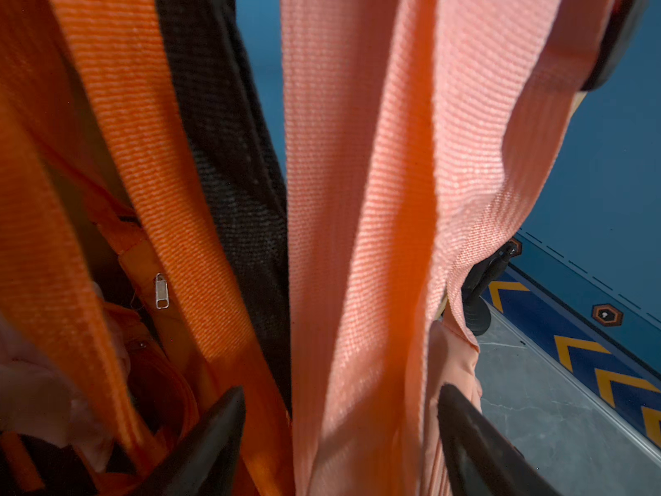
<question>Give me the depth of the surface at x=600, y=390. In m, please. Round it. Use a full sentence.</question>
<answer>In this image, the depth of the surface at x=600, y=390 is roughly 0.55 metres.</answer>
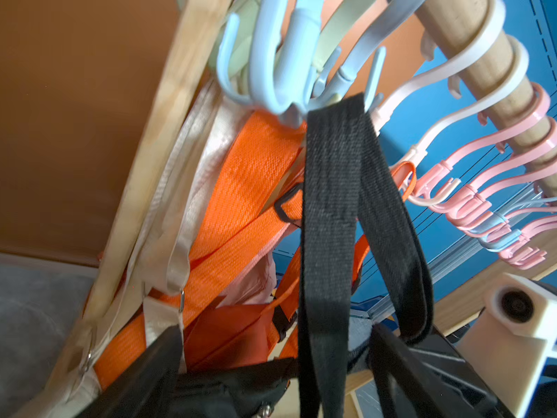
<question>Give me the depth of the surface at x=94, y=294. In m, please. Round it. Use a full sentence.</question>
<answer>In this image, the depth of the surface at x=94, y=294 is roughly 0.19 metres.</answer>
